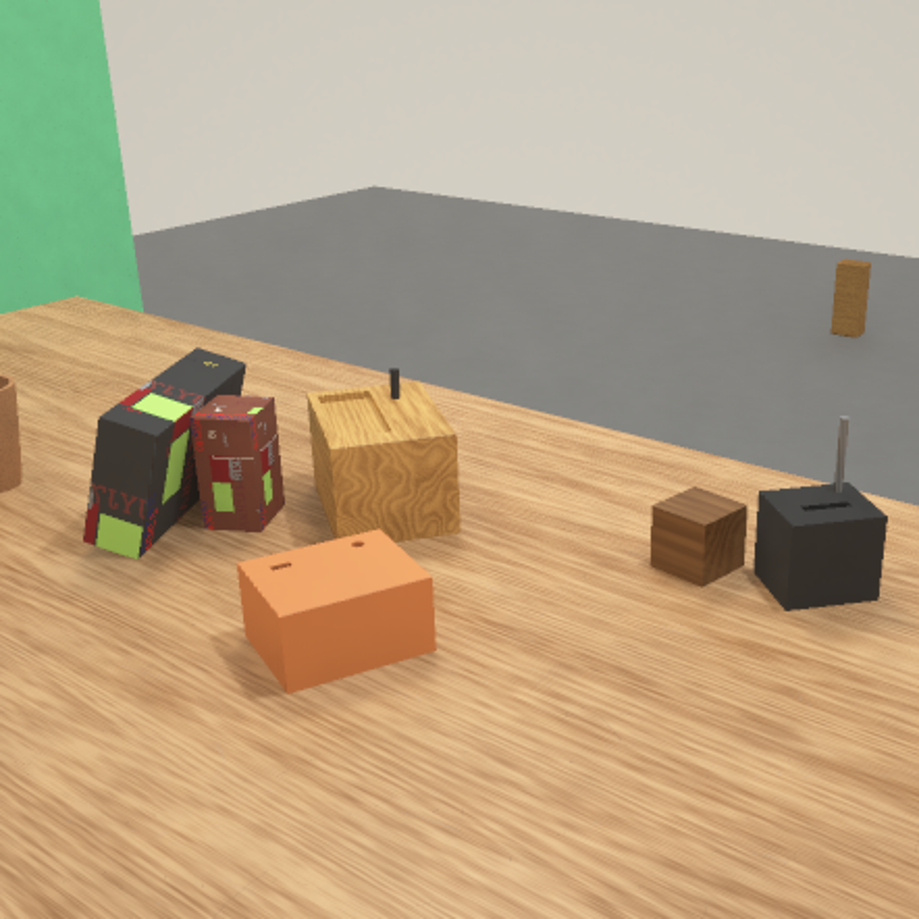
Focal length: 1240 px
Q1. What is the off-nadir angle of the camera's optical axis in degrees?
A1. 68 degrees

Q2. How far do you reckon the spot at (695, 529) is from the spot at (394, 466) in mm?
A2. 213 mm

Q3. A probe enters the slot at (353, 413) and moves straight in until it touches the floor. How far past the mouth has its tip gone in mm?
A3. 6 mm

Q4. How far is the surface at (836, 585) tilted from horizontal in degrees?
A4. 90 degrees

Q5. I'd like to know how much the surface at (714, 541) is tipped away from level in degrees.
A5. 90 degrees

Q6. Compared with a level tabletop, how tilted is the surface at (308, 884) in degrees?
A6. 0 degrees

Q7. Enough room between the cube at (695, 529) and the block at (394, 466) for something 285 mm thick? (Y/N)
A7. N

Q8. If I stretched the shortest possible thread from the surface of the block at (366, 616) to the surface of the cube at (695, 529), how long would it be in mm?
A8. 173 mm

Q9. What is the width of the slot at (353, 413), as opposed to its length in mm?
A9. 39 mm

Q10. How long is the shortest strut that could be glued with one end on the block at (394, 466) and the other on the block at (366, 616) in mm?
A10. 80 mm

